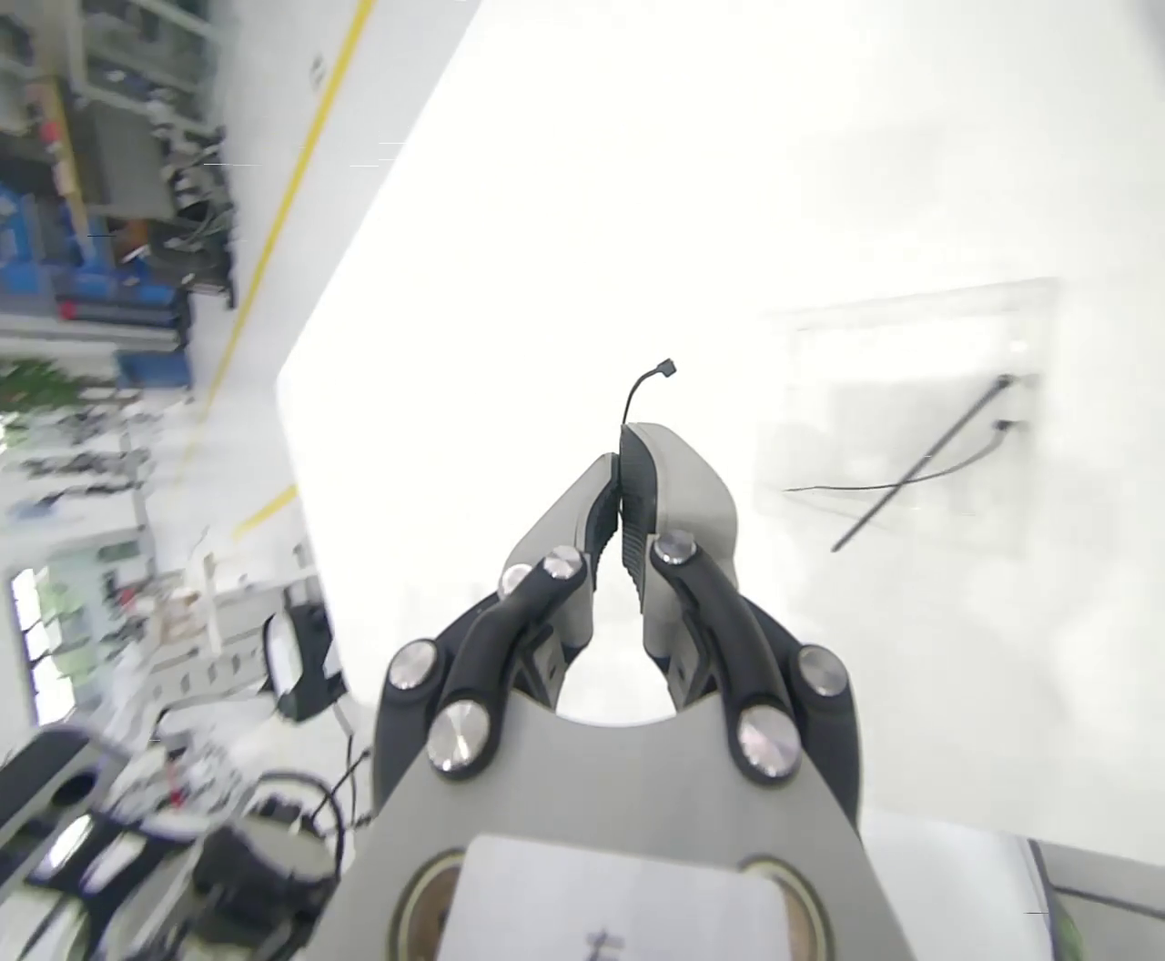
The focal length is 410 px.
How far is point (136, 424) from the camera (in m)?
4.135
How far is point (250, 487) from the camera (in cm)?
330.8
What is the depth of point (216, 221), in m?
2.829
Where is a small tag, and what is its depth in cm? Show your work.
Location: (528, 899)
Edge pixels: (454, 898), (782, 898)
Span in pixels = 782 - 454 = 328 px
True span ≈ 3.6 cm
Distance = focal length · true span / span in pixels = 410 · 3.6 / 328 = 4.5 cm
